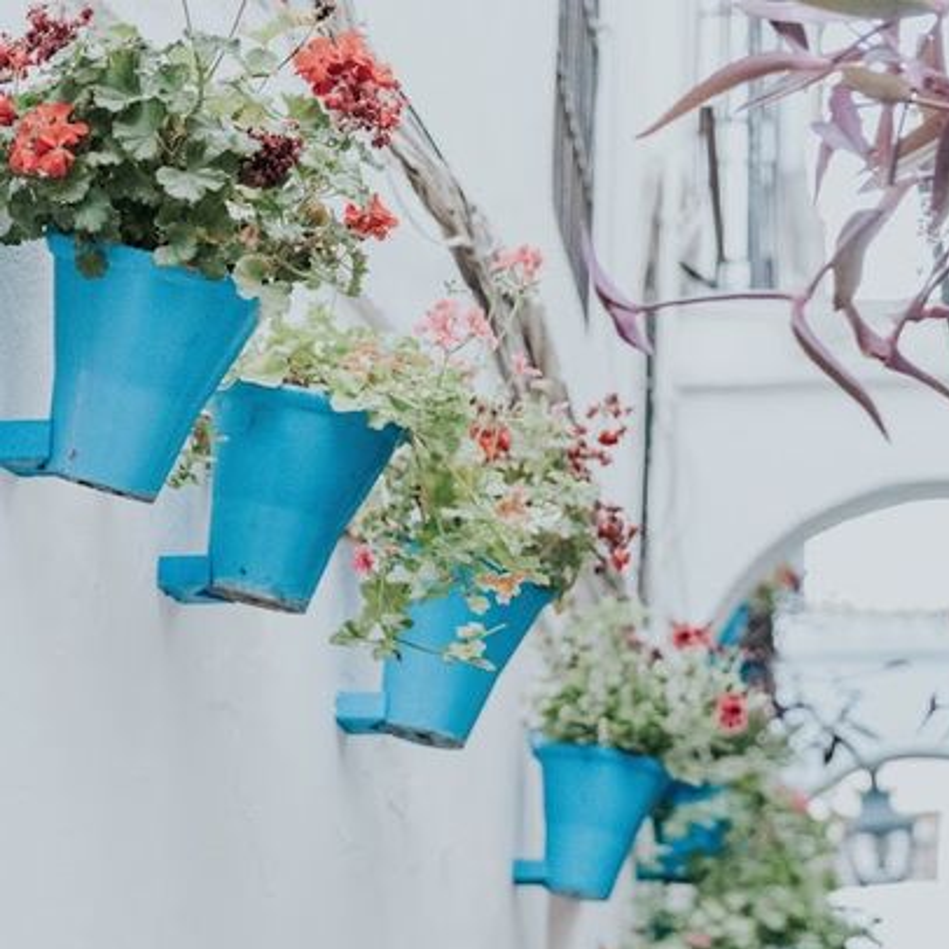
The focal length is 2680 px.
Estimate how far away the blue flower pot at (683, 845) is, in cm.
793.0
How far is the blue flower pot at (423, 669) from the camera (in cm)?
401.6
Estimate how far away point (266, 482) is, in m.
3.059
